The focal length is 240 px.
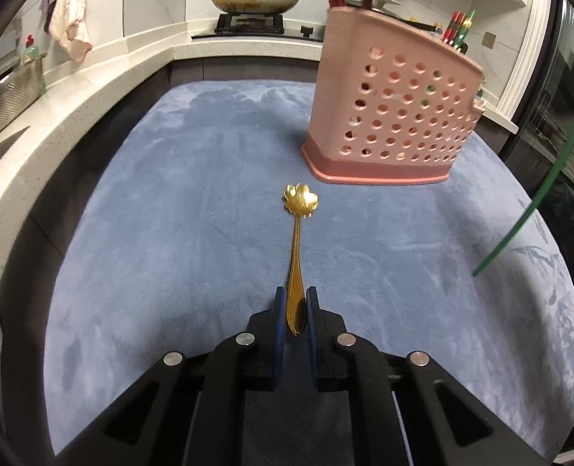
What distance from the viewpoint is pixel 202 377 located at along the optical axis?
2.58 inches

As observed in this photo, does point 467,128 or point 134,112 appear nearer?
point 467,128

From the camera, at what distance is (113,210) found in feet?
0.532

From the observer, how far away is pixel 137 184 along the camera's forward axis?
0.181 meters

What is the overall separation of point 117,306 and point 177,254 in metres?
0.057

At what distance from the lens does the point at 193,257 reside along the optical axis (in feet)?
0.487

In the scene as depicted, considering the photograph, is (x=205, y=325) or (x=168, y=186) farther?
(x=168, y=186)

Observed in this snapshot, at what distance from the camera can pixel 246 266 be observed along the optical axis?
0.149 meters

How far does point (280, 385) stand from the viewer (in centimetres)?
10.9

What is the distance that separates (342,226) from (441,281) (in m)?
0.093

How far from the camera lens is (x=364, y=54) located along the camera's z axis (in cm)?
11.7

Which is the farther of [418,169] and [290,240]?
[418,169]

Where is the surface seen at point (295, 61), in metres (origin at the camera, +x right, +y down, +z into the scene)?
(0.016, -0.430, 0.484)

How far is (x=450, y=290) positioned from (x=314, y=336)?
13.7cm

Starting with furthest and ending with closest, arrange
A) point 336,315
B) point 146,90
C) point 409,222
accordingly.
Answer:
point 146,90 → point 409,222 → point 336,315

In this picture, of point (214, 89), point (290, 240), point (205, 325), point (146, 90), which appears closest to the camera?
point (205, 325)

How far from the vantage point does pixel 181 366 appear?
64 millimetres

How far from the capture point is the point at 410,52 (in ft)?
0.363

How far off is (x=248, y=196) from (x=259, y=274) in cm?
6.7

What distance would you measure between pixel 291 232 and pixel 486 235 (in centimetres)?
22.0

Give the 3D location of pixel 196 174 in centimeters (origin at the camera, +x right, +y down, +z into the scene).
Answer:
(-8.0, -5.1, 19.5)

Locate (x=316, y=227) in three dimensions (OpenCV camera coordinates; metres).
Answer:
(0.022, -0.004, 0.175)

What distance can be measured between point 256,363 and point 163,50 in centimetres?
59.2
